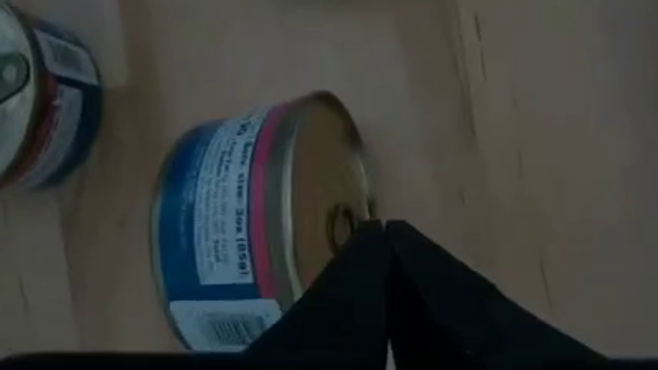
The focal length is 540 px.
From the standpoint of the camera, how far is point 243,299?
152 millimetres

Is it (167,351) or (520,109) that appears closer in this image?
(520,109)

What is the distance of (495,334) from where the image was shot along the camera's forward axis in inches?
2.46

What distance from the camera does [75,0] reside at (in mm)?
242

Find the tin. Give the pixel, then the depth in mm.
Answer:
(254, 227), 148 mm

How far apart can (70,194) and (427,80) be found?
165 millimetres

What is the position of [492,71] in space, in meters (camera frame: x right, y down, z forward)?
(0.060, -0.042, 0.197)

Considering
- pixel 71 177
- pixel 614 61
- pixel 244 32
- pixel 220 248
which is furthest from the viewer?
pixel 71 177

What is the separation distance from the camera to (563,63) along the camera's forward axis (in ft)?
0.63

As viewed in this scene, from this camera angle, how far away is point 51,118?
0.684 ft

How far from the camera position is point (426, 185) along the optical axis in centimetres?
20.4

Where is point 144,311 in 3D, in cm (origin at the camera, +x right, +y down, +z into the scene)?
(-7.9, 5.3, 23.4)

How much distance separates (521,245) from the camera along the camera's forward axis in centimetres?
19.5

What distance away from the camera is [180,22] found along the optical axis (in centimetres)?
22.9

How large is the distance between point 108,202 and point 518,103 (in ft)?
0.58

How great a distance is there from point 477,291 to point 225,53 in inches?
6.95

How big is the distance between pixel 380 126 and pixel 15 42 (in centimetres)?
14.2

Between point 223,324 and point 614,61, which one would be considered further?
point 614,61
